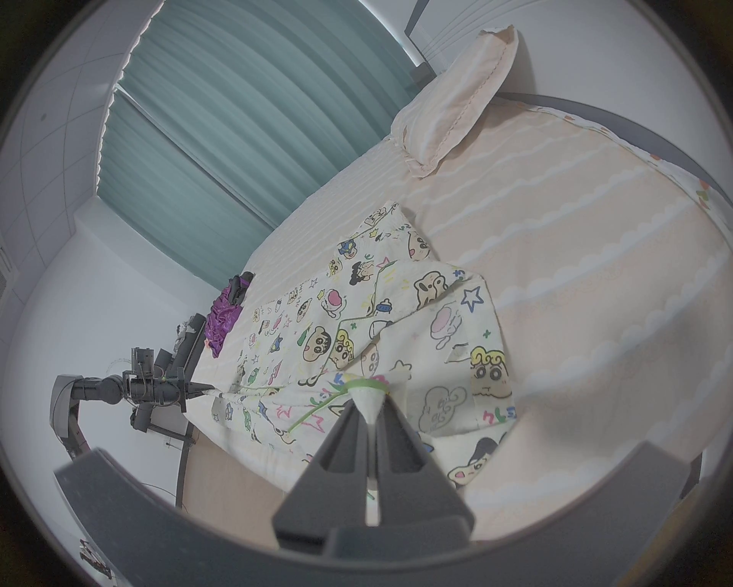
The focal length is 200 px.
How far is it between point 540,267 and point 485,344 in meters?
0.10

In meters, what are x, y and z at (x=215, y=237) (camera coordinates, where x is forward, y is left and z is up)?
(1.777, 1.635, 0.614)

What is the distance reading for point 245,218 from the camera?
1.66m

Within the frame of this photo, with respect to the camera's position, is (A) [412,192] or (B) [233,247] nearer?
(A) [412,192]

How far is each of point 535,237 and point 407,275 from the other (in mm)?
152

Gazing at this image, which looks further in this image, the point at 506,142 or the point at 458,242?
the point at 506,142

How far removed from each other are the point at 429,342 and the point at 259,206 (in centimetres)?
194.2

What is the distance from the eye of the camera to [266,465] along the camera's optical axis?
225 mm

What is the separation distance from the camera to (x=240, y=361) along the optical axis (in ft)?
1.59

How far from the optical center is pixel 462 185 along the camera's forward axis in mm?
292

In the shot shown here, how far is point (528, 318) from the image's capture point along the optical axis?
5.53 inches

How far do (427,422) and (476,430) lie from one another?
0.04 meters

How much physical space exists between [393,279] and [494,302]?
0.373ft

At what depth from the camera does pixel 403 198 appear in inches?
15.10

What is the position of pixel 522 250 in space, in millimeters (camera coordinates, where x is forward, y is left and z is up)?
(172, -164, 46)

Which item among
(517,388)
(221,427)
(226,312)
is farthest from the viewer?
(226,312)

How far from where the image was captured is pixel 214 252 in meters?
1.92

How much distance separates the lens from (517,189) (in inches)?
8.31

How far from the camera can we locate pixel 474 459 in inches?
3.90

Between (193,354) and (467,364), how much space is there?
113.66 inches

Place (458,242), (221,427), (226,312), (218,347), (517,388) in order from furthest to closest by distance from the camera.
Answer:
(226,312) > (218,347) > (221,427) > (458,242) > (517,388)

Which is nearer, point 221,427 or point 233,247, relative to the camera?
point 221,427

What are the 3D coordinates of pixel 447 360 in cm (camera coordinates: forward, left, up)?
(16.8, -7.4, -6.0)
